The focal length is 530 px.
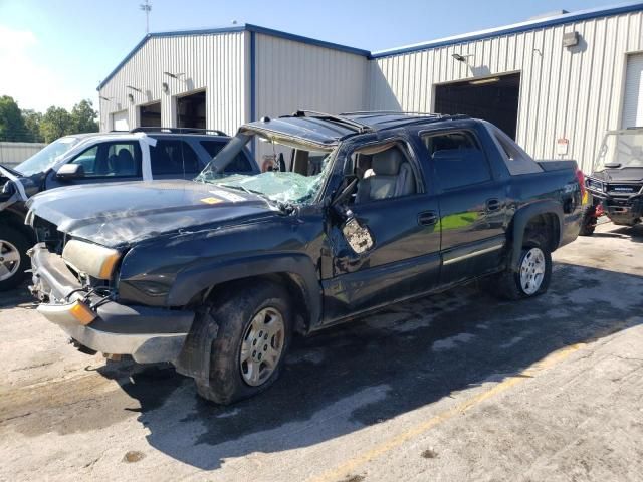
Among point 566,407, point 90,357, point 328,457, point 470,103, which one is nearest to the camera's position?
point 328,457

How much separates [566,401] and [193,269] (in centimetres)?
262

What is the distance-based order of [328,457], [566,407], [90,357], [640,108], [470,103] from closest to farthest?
[328,457] < [566,407] < [90,357] < [640,108] < [470,103]

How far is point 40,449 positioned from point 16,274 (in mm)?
3894

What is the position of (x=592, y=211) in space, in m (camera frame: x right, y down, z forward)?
(5.16, -0.56, 10.11)

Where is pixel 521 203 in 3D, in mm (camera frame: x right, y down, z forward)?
(2035, -382, 5387)

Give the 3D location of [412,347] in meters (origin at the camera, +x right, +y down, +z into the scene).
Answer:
(0.78, 0.92, 4.57)

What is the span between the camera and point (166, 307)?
3.06 metres

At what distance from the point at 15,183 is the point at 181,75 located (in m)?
13.4

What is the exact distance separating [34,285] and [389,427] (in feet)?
9.06

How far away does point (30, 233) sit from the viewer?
20.6 ft

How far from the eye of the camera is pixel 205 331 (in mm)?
3230

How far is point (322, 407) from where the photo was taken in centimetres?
353

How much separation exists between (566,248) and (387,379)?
6454 mm

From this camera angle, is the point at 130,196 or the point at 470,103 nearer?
the point at 130,196

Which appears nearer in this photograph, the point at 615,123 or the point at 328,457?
the point at 328,457

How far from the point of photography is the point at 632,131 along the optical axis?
11.0 m

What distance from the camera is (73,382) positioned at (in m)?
3.92

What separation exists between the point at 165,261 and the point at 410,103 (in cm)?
1505

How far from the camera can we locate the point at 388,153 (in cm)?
450

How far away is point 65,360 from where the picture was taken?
14.2ft

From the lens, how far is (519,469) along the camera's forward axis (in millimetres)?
2838

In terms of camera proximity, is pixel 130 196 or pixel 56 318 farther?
pixel 130 196
